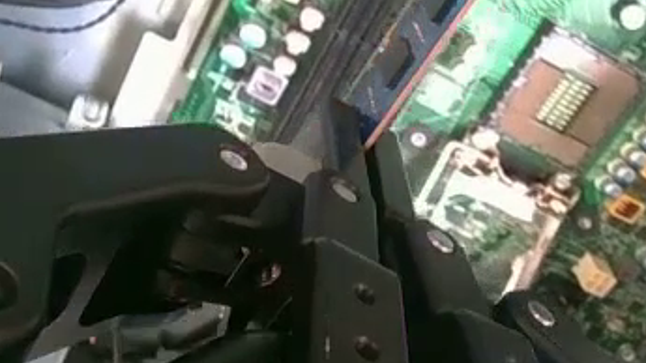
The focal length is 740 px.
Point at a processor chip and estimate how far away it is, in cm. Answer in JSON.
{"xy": [570, 96], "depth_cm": 25.5}
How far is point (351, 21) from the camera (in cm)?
23.8
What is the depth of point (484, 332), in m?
0.094
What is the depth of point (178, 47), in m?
0.257
